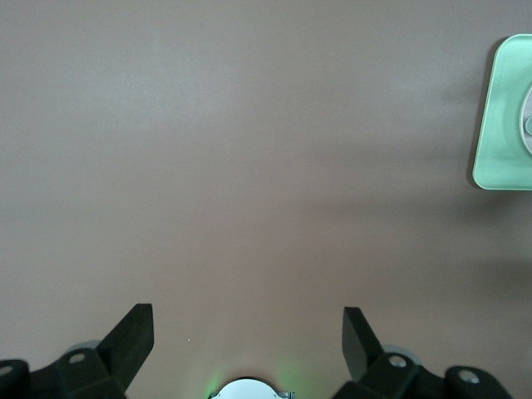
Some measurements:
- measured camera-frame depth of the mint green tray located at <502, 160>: 59.4 cm
